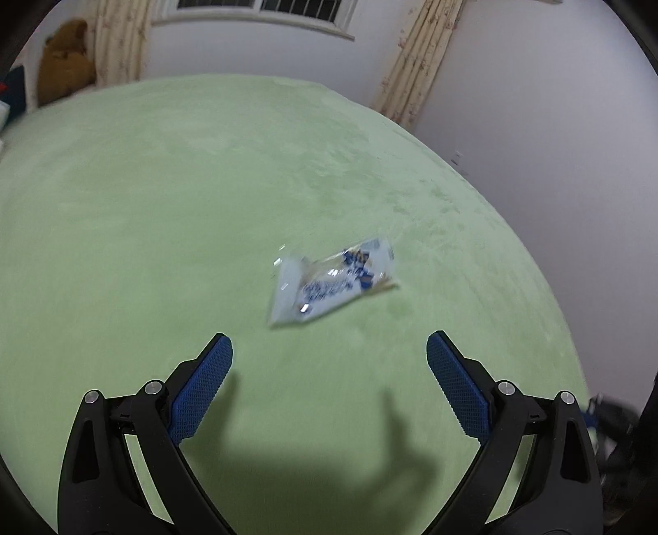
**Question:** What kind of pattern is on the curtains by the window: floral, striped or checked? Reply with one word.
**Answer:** Floral

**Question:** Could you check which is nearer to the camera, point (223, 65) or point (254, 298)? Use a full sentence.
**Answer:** Looking at point (223, 65) and point (254, 298), what sits nearer the lens is point (254, 298).

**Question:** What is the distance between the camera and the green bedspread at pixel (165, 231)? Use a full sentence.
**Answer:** The distance from the camera to the green bedspread at pixel (165, 231) is 0.189 meters.

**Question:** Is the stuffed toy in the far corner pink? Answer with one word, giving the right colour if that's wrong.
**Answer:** Brown

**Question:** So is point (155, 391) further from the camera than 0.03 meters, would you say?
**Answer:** Yes.

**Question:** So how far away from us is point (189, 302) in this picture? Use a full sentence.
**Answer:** From where the picture was taken, point (189, 302) is about 0.155 meters away.

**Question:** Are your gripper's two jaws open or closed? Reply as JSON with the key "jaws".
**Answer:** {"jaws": "open"}

